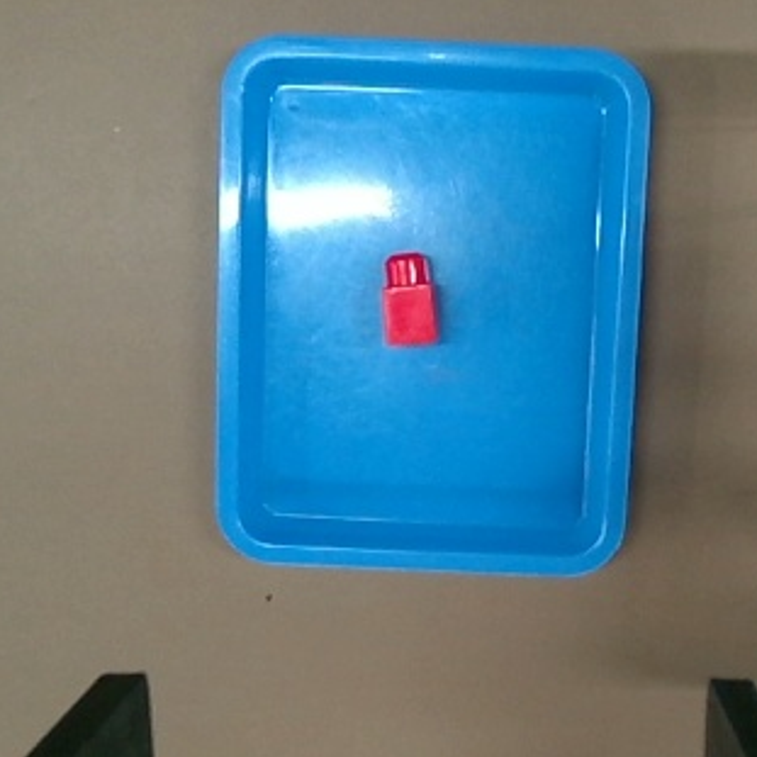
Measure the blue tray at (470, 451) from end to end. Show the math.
Real size: about 33.0 cm
Opposite edges: (417, 567), (438, 41)
Apparent size = sqrt((438 - 417)^2 + (567 - 41)^2) = 526 px
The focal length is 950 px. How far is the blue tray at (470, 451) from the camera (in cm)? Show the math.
Distance from the camera = focal length * real size / apparent size = 950 * 33.0 / 526 = 59.6 cm
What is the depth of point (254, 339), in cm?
61.0
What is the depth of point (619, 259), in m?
0.59
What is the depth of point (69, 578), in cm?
64.0
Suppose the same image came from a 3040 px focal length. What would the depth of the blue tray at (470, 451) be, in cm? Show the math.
Distance from the camera = focal length * real size / apparent size = 3040 * 33.0 / 526 = 190.7 cm
